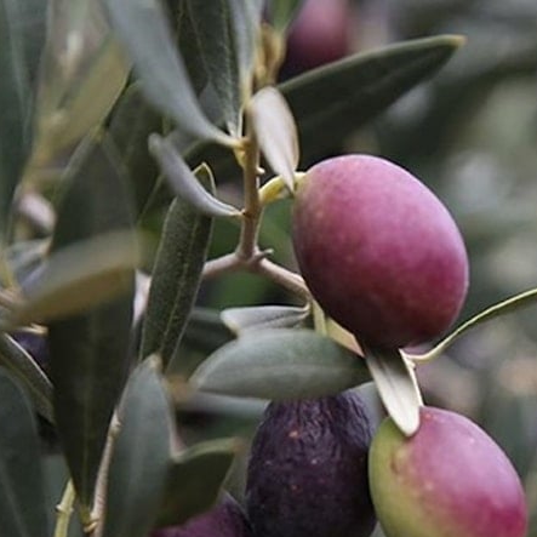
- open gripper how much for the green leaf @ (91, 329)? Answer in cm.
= 0.8
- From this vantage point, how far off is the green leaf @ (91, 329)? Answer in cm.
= 22.8
